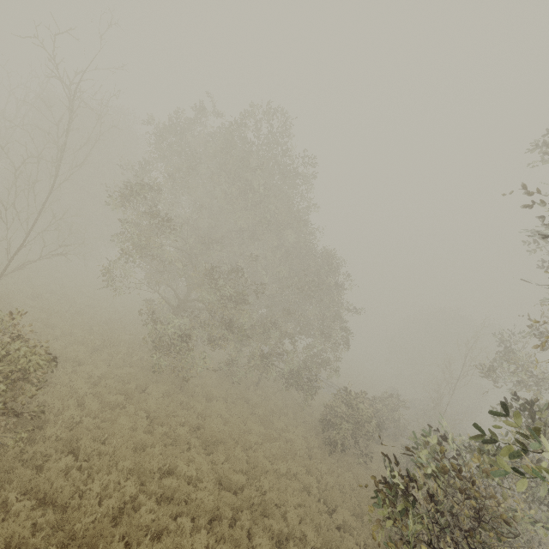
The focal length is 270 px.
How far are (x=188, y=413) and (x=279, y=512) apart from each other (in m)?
5.52

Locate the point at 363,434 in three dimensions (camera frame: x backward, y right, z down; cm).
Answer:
(-1545, 500, 901)

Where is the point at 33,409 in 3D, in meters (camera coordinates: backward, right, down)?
(-8.26, -7.26, 4.06)

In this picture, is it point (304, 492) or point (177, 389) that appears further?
point (177, 389)

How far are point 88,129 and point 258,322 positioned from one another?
79.7 ft

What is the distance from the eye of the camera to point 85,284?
2456 centimetres

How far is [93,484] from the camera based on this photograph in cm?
738

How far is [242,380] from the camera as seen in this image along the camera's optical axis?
18.6 meters

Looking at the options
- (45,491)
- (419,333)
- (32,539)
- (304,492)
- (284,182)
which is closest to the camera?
(32,539)

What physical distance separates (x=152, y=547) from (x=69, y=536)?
1910mm

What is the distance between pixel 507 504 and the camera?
6055 mm

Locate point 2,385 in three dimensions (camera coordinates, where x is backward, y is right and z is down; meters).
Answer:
(-6.63, -6.58, 2.68)

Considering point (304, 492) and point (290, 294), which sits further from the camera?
point (290, 294)

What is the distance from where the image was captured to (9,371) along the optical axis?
6.73m

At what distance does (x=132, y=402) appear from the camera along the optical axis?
11.2 meters

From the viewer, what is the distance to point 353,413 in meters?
16.2

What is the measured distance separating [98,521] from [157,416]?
5031mm

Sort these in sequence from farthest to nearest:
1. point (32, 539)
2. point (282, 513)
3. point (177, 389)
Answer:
point (177, 389) > point (282, 513) > point (32, 539)

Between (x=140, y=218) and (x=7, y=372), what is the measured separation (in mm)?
7834

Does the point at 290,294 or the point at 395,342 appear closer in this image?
the point at 290,294

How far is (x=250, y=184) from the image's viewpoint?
14.7 m
